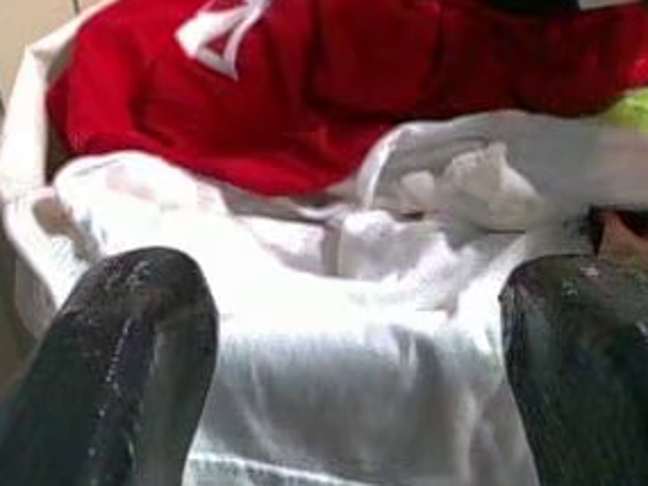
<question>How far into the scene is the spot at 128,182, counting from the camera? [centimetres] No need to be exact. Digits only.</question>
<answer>31</answer>
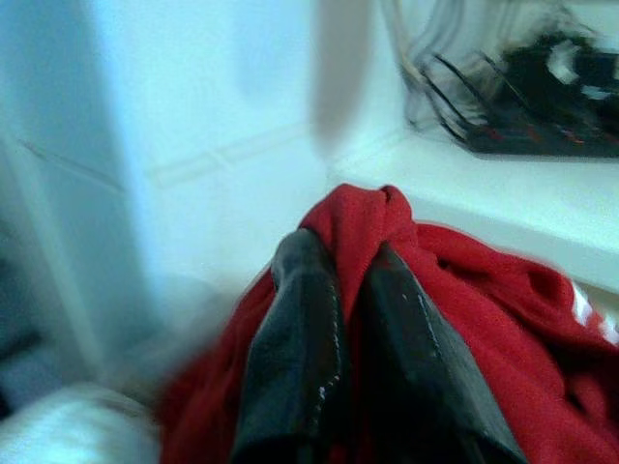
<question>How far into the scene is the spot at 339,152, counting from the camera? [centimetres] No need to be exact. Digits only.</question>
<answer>41</answer>
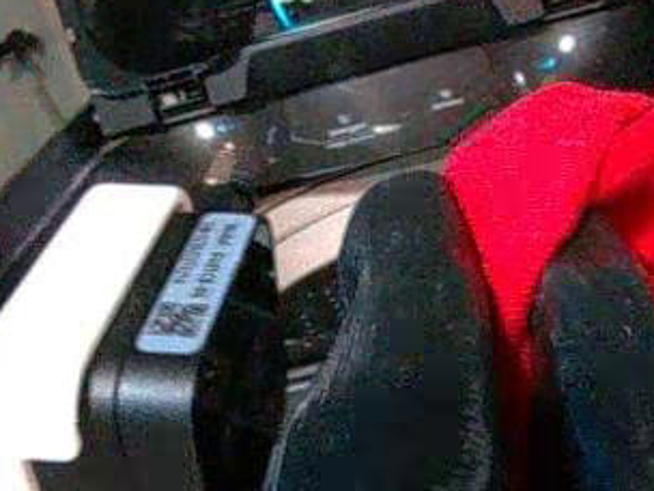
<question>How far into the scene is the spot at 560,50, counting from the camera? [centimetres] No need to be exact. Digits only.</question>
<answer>66</answer>
